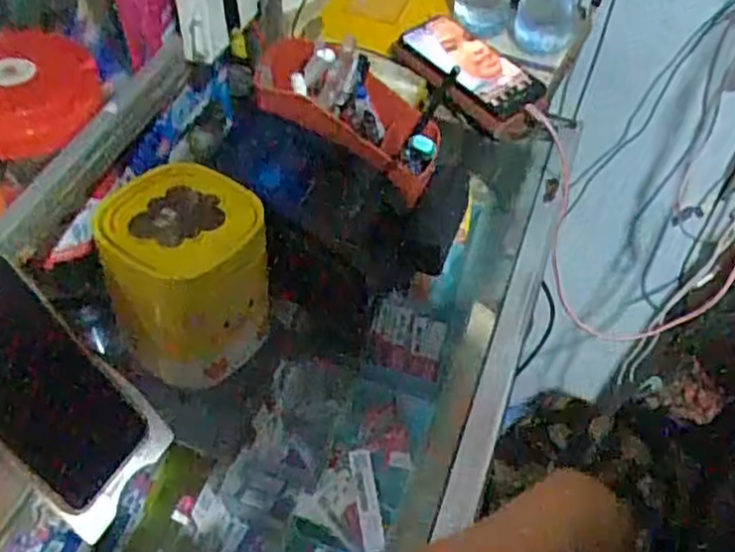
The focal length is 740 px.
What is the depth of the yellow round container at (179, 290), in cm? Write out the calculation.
Edge pixels: (179, 162), (181, 389)
Actual size ≈ 17.4 cm
Size in pixels = √((181 - 179)² + (389 - 162)²) = 227 px
Depth = focal length × actual size / size in pixels = 740 × 17.4 / 227 = 56.7 cm
